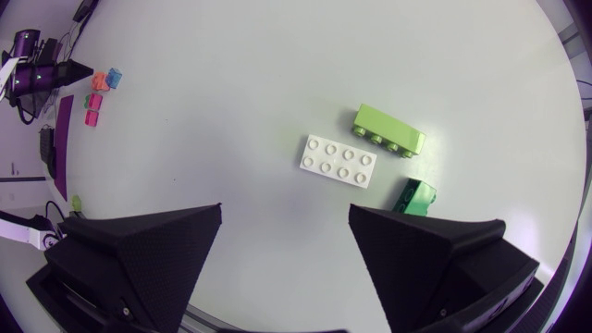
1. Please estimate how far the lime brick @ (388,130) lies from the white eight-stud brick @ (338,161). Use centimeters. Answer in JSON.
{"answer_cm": 5.1}
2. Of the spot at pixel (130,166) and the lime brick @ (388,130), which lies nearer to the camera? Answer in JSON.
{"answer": "lime brick @ (388,130)"}
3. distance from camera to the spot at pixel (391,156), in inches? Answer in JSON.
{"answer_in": 7.2}
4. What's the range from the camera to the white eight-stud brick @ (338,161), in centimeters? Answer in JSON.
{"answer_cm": 17.7}
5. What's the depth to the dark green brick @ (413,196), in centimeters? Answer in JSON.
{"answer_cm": 15.0}
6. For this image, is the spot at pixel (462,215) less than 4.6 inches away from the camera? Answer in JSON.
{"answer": false}
